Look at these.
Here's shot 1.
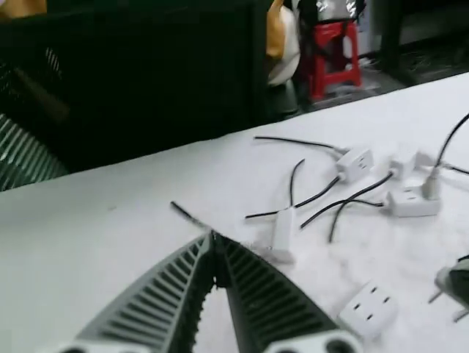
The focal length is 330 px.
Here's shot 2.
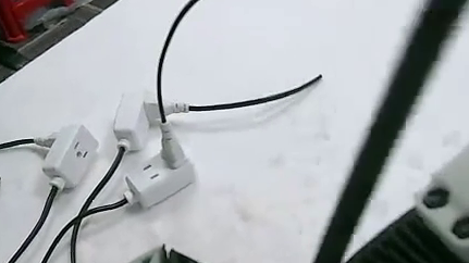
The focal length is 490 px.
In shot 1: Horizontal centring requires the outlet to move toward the left.
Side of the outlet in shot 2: left.
